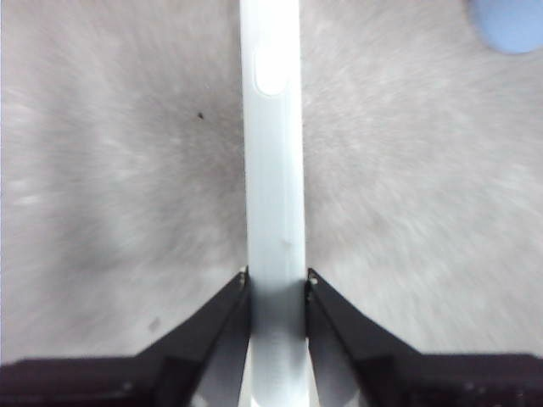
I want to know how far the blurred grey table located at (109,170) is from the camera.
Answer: 21.6 cm
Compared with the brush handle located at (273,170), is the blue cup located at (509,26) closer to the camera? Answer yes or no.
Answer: No
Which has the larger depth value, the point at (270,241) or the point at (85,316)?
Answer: The point at (85,316)
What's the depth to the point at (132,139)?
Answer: 22.0 cm
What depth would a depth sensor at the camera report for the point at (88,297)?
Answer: 20.3 cm
